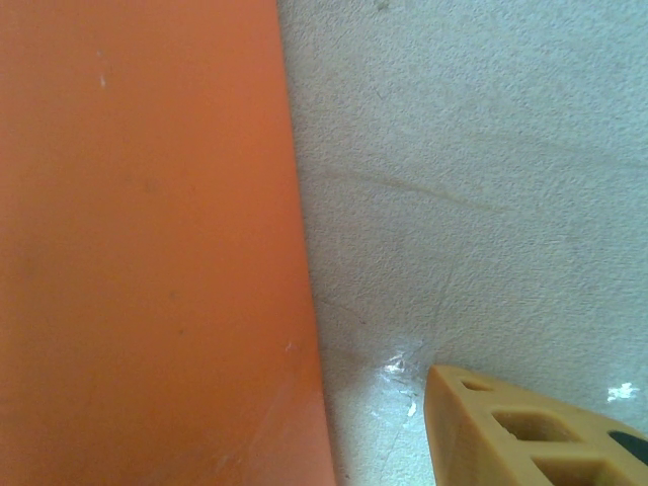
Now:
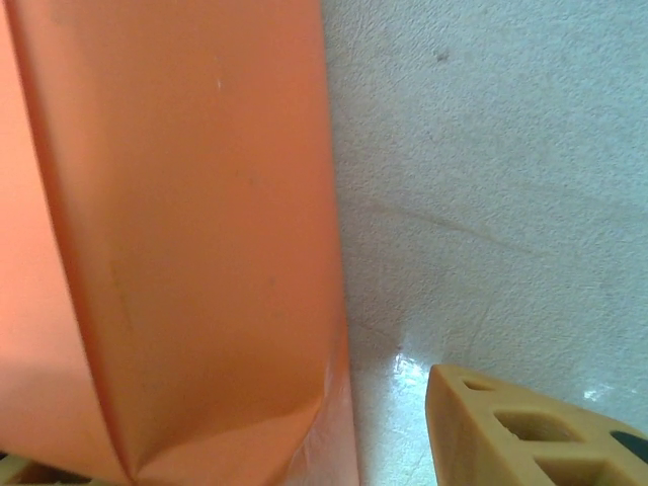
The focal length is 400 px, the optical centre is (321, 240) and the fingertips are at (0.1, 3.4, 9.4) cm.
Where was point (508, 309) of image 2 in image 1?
[472, 272]
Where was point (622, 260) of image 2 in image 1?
[586, 209]
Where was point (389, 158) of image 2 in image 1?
[337, 119]
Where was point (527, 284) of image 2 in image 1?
[489, 243]
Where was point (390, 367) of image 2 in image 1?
[356, 343]
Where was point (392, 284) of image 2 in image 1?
[351, 254]
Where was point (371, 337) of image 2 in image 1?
[334, 313]
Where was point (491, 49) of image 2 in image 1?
out of view
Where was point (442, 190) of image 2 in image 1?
[394, 149]
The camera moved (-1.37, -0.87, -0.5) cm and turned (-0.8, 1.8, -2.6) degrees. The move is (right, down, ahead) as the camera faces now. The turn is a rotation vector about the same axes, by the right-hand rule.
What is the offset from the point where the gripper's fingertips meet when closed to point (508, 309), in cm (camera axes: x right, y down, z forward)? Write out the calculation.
In image 1: (472, 272)
Lens distortion: small
Without the rotation = (472, 272) rotated by (0.8, -1.8, 2.6) degrees = (456, 273)
Disparity in x = 456 - 508 = -52 px
Pixels from centre = 456 - 321 = 135 px
Depth = (focal length × move right - pixels from centre × move ahead) / disparity = (400 × (-1.37) - 135 × (-0.5)) / (-52) = (-548 - (-67.5)) / (-52) = -480.5 / (-52) = 9.2 cm
Right of the camera = (x - centre x) × depth / focal length = (508 - 321) × 9.2 / 400 = 4.3 cm
Down from the camera = (y - centre y) × depth / focal length = (309 - 240) × 9.2 / 400 = 1.6 cm
From the fingertips = (right, down, depth) - fingertips = (4.3, 1.6, 9.2) - (0.1, 3.4, 9.4) = (4.2, -1.8, -0.2) cm
Would the fingertips close on that exact spot? maybe
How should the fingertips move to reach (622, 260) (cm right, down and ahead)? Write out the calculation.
In image 1: (586, 209)
Lens distortion: small
Without the rotation = (586, 209) rotated by (0.8, -1.8, 2.6) degrees = (570, 216)
Disparity in x = 570 - 622 = -52 px
Pixels from centre = 570 - 321 = 249 px
Depth = (focal length × move right - pixels from centre × move ahead) / disparity = (400 × (-1.37) - 249 × (-0.5)) / (-52) = (-548 - (-124.5)) / (-52) = -423.5 / (-52) = 8.1 cm
Right of the camera = (x - centre x) × depth / focal length = (622 - 321) × 8.1 / 400 = 6.1 cm
Down from the camera = (y - centre y) × depth / focal length = (260 - 240) × 8.1 / 400 = 0.4 cm
From the fingertips = (right, down, depth) - fingertips = (6.1, 0.4, 8.1) - (0.1, 3.4, 9.4) = (6.0, -3.0, -1.3) cm
Would the fingertips close on that exact spot? no
